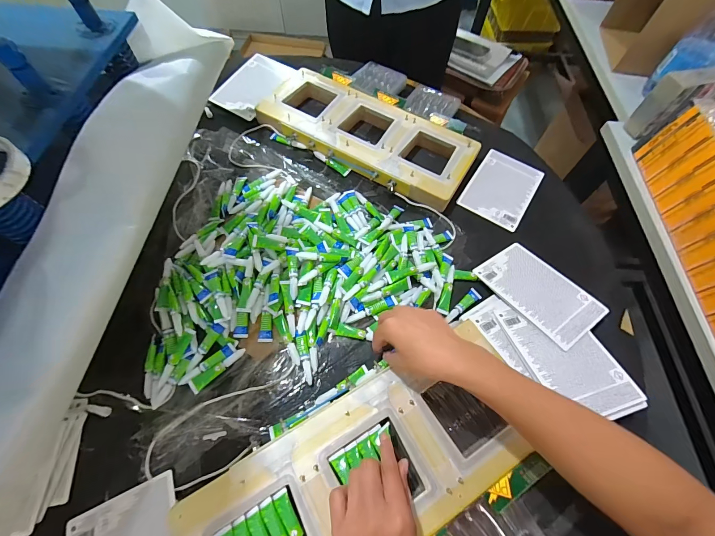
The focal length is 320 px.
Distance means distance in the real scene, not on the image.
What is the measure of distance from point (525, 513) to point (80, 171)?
635 millimetres

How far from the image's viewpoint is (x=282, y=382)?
0.442m

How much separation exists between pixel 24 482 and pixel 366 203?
521mm

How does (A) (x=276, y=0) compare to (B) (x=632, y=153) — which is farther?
(A) (x=276, y=0)

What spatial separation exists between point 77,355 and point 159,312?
144 millimetres

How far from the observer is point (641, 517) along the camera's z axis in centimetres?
25.3

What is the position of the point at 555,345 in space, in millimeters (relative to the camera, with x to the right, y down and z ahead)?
(274, 107, 441)

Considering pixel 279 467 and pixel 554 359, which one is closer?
pixel 279 467

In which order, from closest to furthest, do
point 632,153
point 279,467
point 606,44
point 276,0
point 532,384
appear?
1. point 532,384
2. point 279,467
3. point 632,153
4. point 606,44
5. point 276,0

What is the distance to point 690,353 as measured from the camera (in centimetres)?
50.9

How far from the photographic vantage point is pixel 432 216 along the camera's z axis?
22.72 inches

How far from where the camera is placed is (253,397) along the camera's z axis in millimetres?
431

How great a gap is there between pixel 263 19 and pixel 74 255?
2277 millimetres

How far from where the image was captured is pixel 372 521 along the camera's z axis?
284 mm

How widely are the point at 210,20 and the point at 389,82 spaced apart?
6.043 feet

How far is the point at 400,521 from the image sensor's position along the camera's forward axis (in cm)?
28.3

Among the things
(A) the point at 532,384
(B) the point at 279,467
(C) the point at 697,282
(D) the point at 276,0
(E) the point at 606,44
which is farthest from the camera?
(D) the point at 276,0

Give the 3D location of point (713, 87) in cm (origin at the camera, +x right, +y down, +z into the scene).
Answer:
(66.5, -33.6, 59.8)

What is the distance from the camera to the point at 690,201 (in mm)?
541

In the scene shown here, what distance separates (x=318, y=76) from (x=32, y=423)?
70.9 cm

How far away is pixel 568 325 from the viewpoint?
45.6cm

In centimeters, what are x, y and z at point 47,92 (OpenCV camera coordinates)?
(-33.3, -18.9, 34.4)

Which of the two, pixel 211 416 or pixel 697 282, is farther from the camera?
pixel 697 282
